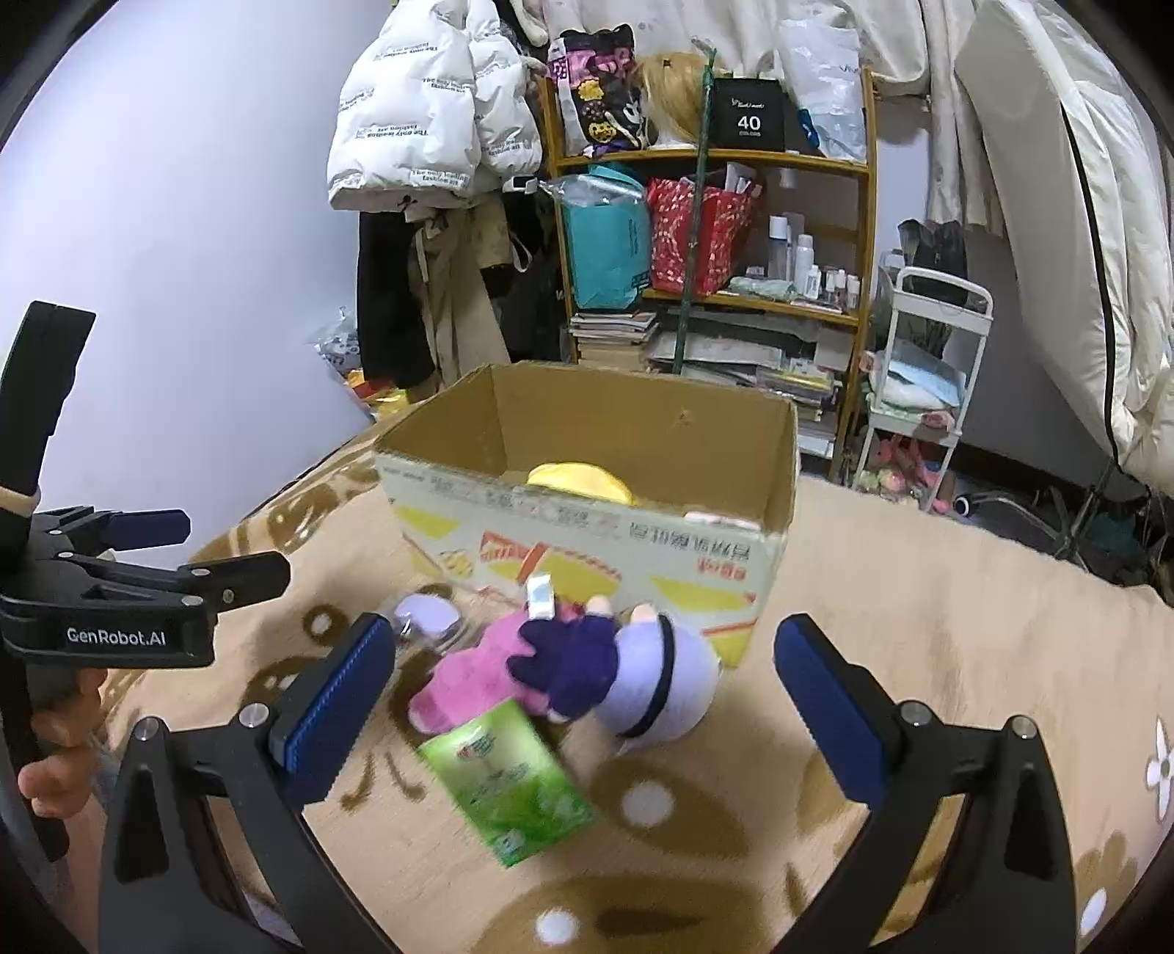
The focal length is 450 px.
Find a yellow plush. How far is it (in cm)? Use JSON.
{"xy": [580, 478], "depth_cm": 33.1}
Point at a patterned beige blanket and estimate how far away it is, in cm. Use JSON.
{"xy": [954, 661], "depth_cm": 21.6}
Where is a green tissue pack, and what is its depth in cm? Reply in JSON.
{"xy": [514, 778], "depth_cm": 17.5}
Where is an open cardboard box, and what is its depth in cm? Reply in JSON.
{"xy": [602, 544], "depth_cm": 22.3}
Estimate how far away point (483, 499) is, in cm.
23.8
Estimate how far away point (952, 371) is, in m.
0.693
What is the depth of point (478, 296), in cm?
101.7
